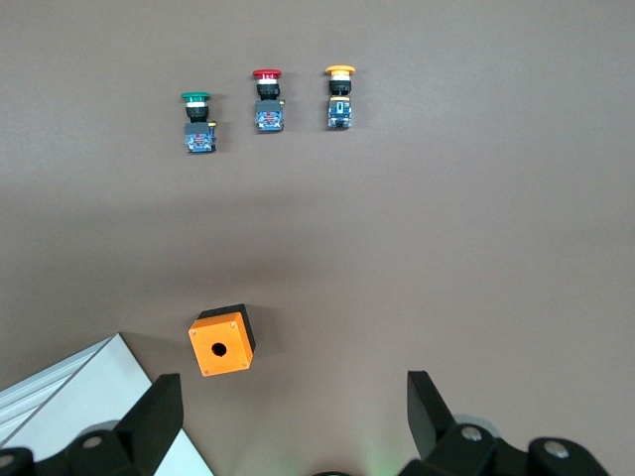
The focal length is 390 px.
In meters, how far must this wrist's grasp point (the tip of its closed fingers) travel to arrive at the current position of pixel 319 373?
0.495

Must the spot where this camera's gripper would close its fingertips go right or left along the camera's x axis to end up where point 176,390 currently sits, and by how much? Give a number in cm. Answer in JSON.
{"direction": "left", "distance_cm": 4.4}

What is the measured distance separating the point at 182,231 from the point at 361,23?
0.384 m

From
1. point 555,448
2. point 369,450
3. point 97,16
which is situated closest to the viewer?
point 555,448

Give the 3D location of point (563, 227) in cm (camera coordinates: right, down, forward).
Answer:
(36.4, -1.8, 57.0)

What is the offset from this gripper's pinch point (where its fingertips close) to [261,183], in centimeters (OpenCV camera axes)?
(-7.3, -14.0, 39.2)

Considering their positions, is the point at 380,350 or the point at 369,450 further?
the point at 369,450

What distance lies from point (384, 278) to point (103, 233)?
0.430 meters

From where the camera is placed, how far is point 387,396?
642mm

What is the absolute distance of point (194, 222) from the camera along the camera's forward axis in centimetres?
56.9

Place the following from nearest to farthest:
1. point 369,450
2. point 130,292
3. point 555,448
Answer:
point 555,448 → point 130,292 → point 369,450

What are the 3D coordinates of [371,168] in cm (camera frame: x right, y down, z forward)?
(7.4, -10.2, 54.9)

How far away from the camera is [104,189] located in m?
0.557

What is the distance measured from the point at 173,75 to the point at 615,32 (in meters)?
0.593

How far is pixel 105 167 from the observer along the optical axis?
54.9 centimetres

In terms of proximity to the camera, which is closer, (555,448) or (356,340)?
(555,448)

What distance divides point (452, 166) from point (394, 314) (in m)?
0.242

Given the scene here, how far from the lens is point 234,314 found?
1.854 ft

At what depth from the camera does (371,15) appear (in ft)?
1.639

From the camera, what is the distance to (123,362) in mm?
589

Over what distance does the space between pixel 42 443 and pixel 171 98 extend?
0.442m

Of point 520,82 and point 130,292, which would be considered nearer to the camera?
point 520,82

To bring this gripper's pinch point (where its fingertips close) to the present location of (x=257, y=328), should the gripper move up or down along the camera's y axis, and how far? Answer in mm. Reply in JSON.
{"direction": "down", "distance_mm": 82}

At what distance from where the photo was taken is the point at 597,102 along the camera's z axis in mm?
526

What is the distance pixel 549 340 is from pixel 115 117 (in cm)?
74.2

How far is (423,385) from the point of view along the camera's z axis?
134mm

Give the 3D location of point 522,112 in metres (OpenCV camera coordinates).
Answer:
(0.282, -0.177, 0.530)
